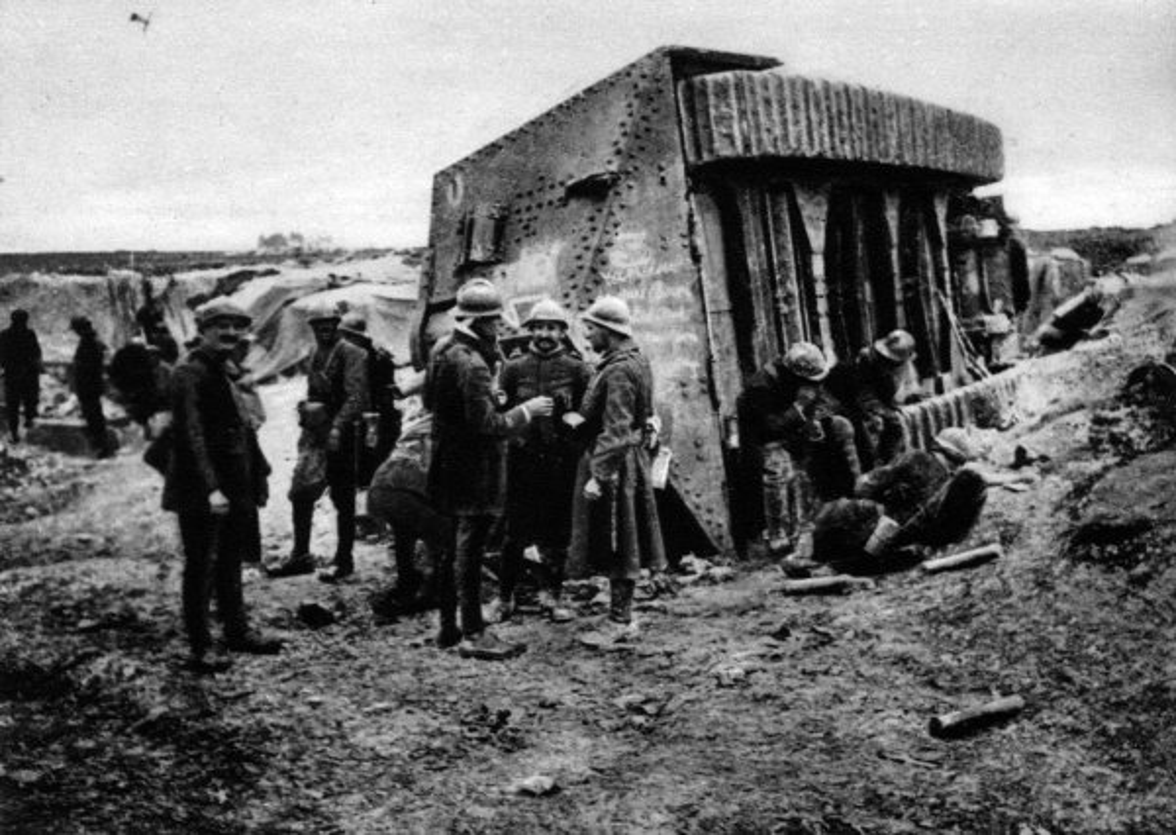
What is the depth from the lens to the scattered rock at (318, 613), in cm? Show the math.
Edges: (295, 615), (336, 615)
Actual size parallel to the image plane ~ 24.0 cm
Size in pixels = 336 - 295 = 41 px
Focal length ~ 1000 px
Depth = focal length * actual size / size in pixels = 1000 * 24.0 / 41 = 585.4 cm
